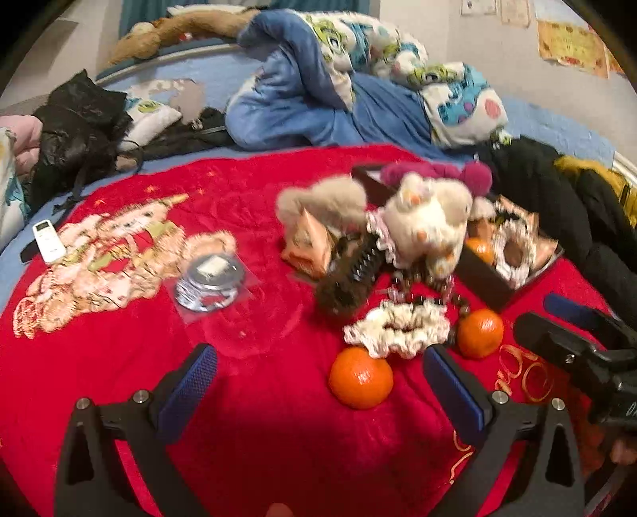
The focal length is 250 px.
**Question:** Distance of point (434, 252) from the lens?
**Answer:** Close to 18.6 cm.

**Question:** Distance of point (362, 325) from the lens?
**Answer:** Close to 14.6 cm.

**Question:** Distance of point (392, 254) from the lens?
**Answer:** Close to 20.4 cm.

